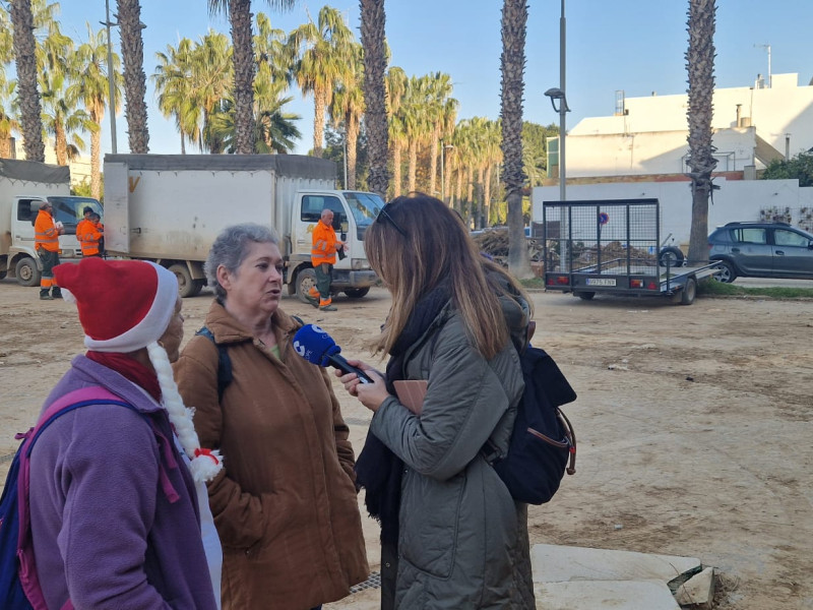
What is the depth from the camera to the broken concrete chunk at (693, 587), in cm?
419.1
